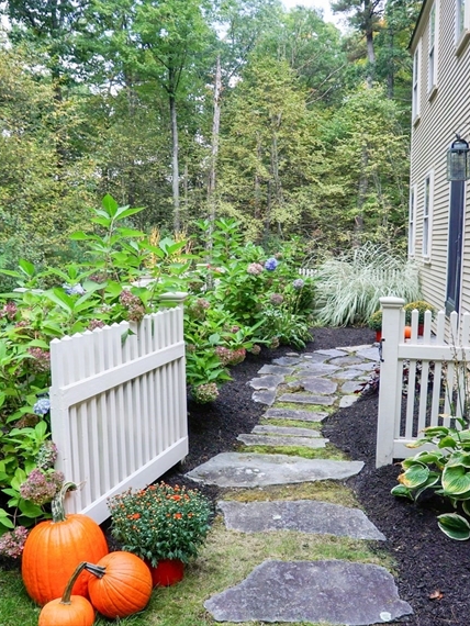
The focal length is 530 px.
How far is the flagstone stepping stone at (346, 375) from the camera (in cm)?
539.5
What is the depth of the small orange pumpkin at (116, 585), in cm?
184.6
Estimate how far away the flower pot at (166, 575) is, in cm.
207.0
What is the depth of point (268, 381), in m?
5.10
